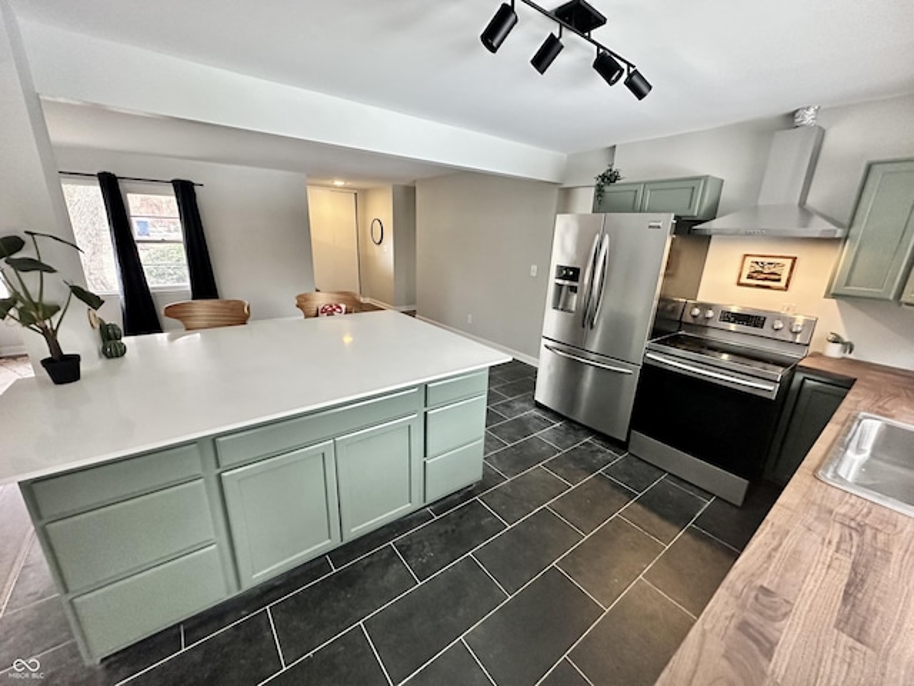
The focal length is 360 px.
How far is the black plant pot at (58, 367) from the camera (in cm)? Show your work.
Edges: (40, 362), (80, 362)
Actual span ~ 16.9 cm
Span in pixels = 80 - 40 = 40 px
Depth = focal length * actual span / span in pixels = 360 * 16.9 / 40 = 152.1 cm
